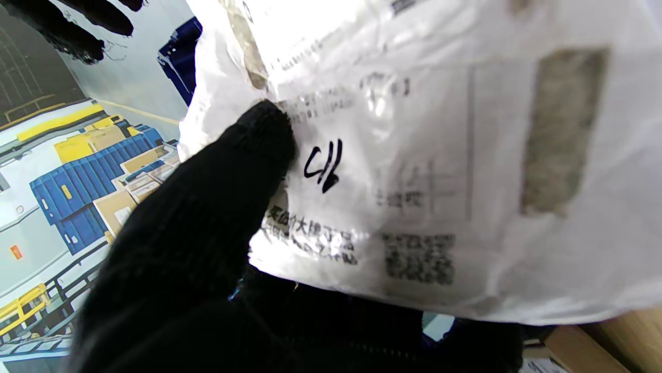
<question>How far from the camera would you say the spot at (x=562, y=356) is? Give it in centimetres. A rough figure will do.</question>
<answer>Somewhere near 21 cm.</answer>
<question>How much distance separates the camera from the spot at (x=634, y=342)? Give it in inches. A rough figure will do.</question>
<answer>7 in.</answer>
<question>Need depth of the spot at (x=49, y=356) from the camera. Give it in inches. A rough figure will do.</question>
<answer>Maybe 16 in.</answer>
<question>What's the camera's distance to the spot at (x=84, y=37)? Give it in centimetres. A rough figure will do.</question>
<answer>Roughly 20 cm.</answer>
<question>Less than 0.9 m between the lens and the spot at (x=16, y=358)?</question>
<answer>yes</answer>
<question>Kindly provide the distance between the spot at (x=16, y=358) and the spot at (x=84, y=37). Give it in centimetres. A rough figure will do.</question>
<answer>approx 49 cm</answer>
